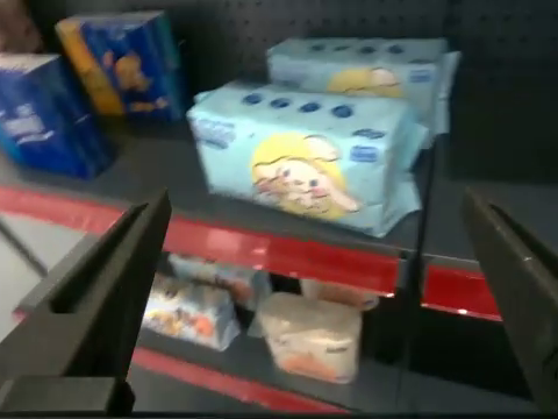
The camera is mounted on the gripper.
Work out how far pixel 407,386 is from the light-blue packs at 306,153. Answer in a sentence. The distance separating pixel 407,386 and the light-blue packs at 306,153 is roughly 0.507 metres.
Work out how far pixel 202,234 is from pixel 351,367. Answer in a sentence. The distance separating pixel 202,234 and pixel 351,367 is roughly 0.367 metres.
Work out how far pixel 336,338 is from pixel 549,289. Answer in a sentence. The distance separating pixel 336,338 and pixel 549,289 is roughly 0.511 metres.
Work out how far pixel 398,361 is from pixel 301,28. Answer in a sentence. The distance separating pixel 398,361 and pixel 301,28 is roughly 0.570 metres.
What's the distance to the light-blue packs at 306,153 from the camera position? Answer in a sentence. In this image, the depth of the light-blue packs at 306,153 is roughly 0.329 metres.
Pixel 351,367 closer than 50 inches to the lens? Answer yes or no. yes
